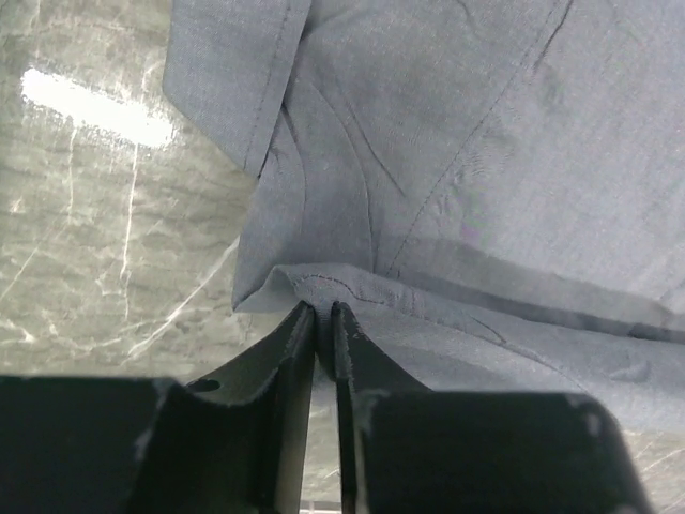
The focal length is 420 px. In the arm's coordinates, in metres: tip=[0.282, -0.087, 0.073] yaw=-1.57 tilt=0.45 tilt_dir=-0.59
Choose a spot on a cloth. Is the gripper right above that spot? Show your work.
Cloth: pixel (467, 163)
Going straight down, the gripper lands at: (300, 245)
Gap right in the image ≈ 0.080 m
Gap up in the image ≈ 0.033 m
Image right, in the arm's axes = (cos(yaw), sin(yaw)) = (cos(-1.57), sin(-1.57)) = (0.001, -1.000)
Image up, in the arm's axes = (-sin(yaw), cos(yaw)) = (1.000, 0.001)
Move = gap right * image right + gap up * image up = 0.080 * (0.001, -1.000) + 0.033 * (1.000, 0.001) = (0.033, -0.080) m
Target = tip + move = (0.282, -0.087) + (0.033, -0.080) = (0.315, -0.167) m
Length of the move = sqrt(0.033^2 + (-0.080)^2) = 0.087 m
Lined up (within 0.02 m)? 0.087 >= 0.02, so no
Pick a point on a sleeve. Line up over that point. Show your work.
Sleeve: pixel (231, 53)
Going straight down, the gripper lands at: (300, 245)
Gap right in the image ≈ -0.022 m
Gap up in the image ≈ 0.080 m
Image right, in the arm's axes = (cos(yaw), sin(yaw)) = (cos(-1.57), sin(-1.57)) = (0.001, -1.000)
Image up, in the arm's axes = (-sin(yaw), cos(yaw)) = (1.000, 0.001)
Move = gap right * image right + gap up * image up = -0.022 * (0.001, -1.000) + 0.080 * (1.000, 0.001) = (0.080, 0.022) m
Target = tip + move = (0.282, -0.087) + (0.080, 0.022) = (0.362, -0.065) m
Length of the move = sqrt(0.080^2 + 0.022^2) = 0.083 m
Already lined up (within 0.02 m)? 0.083 >= 0.02, so no
